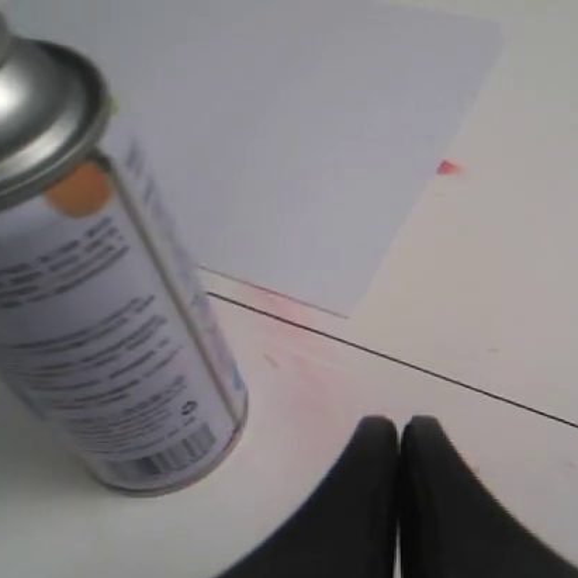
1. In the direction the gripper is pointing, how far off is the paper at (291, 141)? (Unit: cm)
About 25.2cm
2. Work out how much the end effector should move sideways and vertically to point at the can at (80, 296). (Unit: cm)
Left by 7.0cm, up by 2.2cm
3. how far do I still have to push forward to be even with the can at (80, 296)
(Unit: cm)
About 4.7cm
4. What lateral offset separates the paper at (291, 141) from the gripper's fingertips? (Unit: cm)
Left by 4.6cm
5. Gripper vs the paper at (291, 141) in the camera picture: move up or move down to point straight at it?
Up
